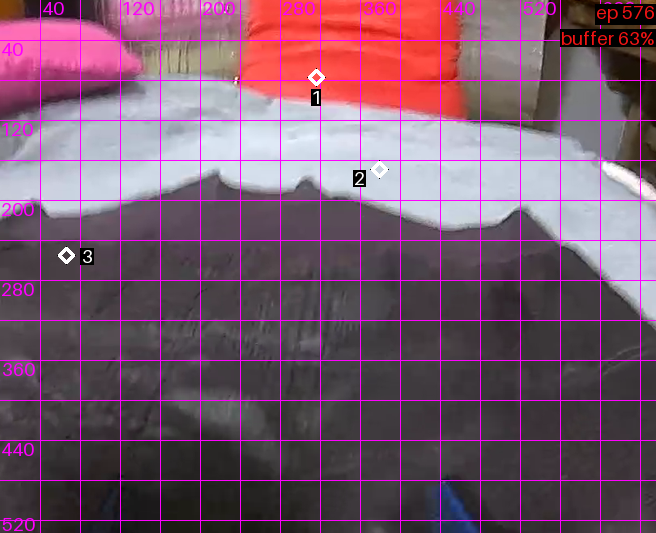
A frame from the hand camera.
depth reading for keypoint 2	21.2 inches
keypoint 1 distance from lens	31.9 inches
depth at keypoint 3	11.7 inches
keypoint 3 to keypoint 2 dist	13.6 inches
